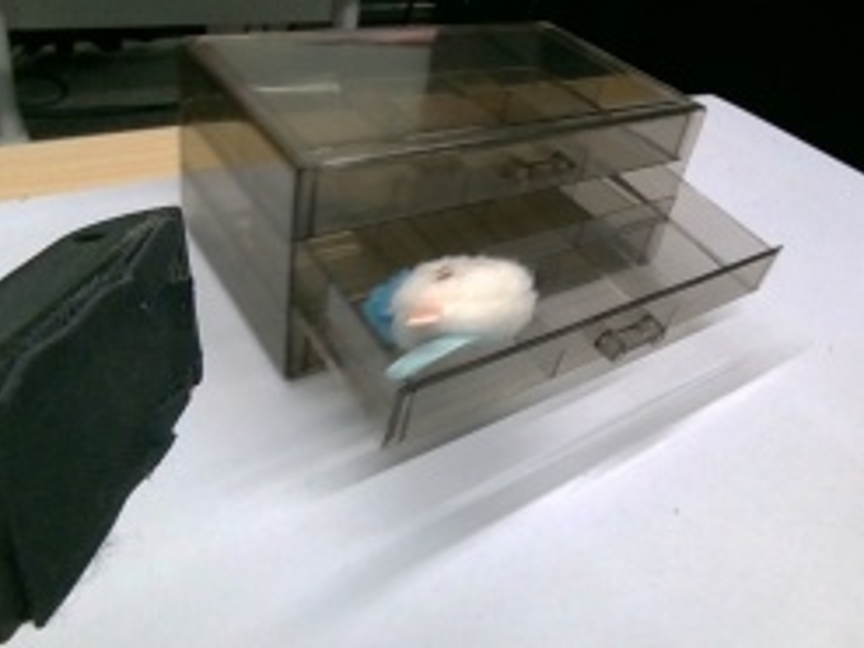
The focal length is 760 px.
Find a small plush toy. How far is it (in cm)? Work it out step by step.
Pixel: (456, 302)
Edges: (380, 334), (530, 275)
Apparent span = √((530 − 380)² + (334 − 275)²) = 161 px
Actual span ≈ 6.0 cm
Depth = focal length × actual span ÷ apparent span = 760 × 6.0 ÷ 161 = 28.3 cm
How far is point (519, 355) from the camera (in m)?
0.278
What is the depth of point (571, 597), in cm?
26.4
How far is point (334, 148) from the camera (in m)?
0.283
